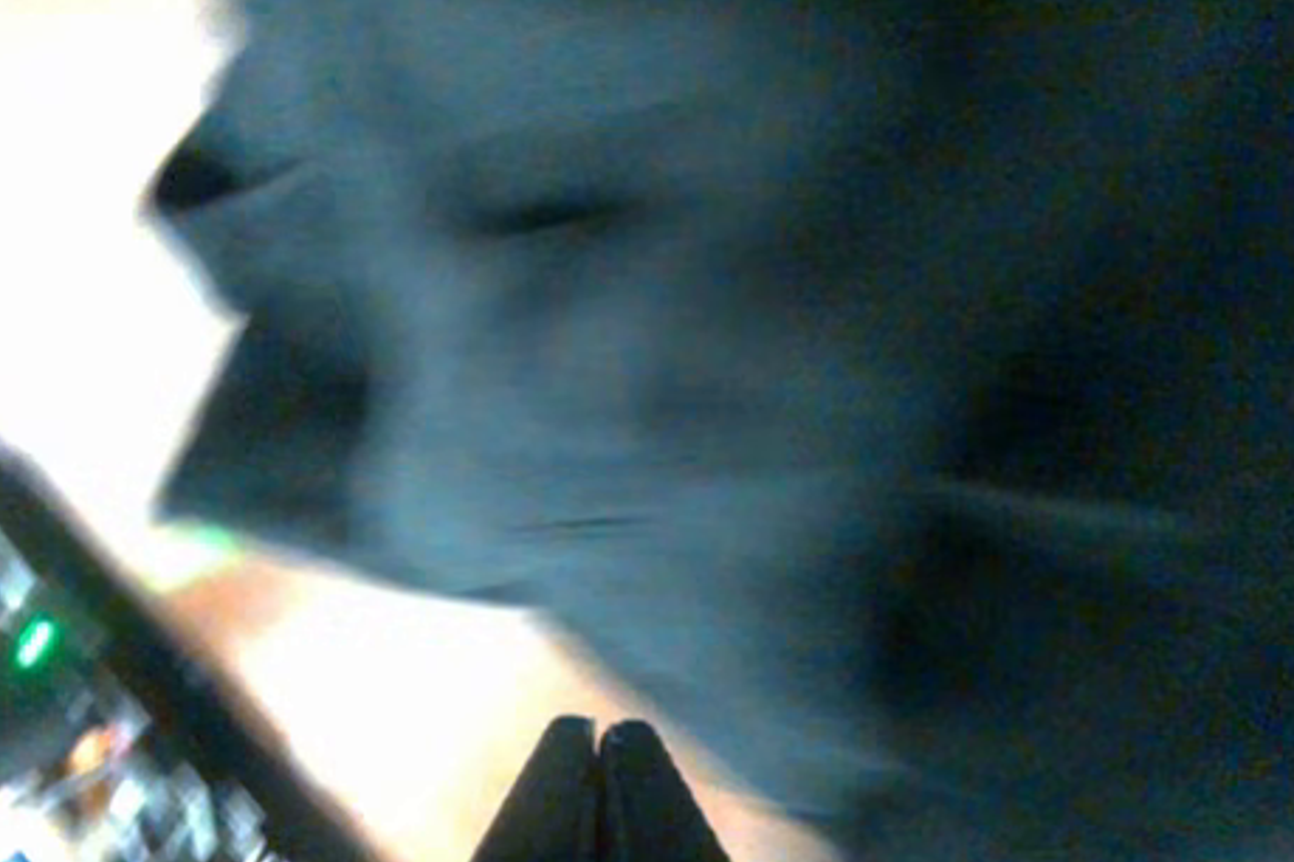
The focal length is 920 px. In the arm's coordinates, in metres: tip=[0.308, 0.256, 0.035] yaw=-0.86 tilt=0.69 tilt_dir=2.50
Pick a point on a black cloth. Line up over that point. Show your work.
Black cloth: pixel (866, 285)
Spot straight below the gripper: (742, 614)
Gap right in the image ≈ 0.007 m
Gap up in the image ≈ 0.044 m
Image right, in the arm's axes = (cos(yaw), sin(yaw)) = (cos(-0.86), sin(-0.86)) = (0.652, -0.758)
Image up, in the arm's axes = (-sin(yaw), cos(yaw)) = (0.758, 0.652)
Move = gap right * image right + gap up * image up = 0.007 * (0.652, -0.758) + 0.044 * (0.758, 0.652) = (0.038, 0.023) m
Target = tip + move = (0.308, 0.256) + (0.038, 0.023) = (0.346, 0.279) m
Length of the move = sqrt(0.038^2 + 0.023^2) = 0.044 m
Lined up already (within 0.02 m)? 0.044 >= 0.02, so no
